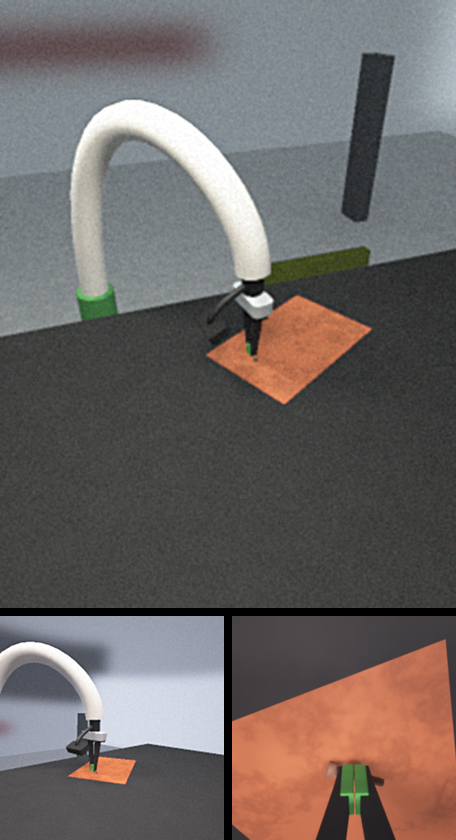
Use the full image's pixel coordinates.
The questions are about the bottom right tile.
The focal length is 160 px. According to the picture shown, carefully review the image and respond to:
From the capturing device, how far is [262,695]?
0.099 meters

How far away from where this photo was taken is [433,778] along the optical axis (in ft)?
0.410

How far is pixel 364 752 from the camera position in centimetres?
11.5

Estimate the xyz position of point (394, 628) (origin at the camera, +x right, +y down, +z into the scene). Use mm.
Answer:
(25, -50, 80)

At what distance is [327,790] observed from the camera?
0.133 meters

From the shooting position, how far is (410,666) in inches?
3.45

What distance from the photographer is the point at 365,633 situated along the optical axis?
8.2 cm

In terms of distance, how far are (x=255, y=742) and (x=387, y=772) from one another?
0.097m

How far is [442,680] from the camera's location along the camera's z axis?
0.297ft

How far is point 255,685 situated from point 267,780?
0.244ft

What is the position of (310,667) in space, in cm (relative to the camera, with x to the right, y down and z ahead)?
(-1.9, -3.3, 9.1)

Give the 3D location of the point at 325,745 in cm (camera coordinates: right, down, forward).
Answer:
(-1.2, 1.2, 11.3)

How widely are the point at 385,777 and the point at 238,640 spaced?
126 mm

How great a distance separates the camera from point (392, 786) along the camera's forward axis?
0.426ft

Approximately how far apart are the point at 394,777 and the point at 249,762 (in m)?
0.109

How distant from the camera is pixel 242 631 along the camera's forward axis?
84mm
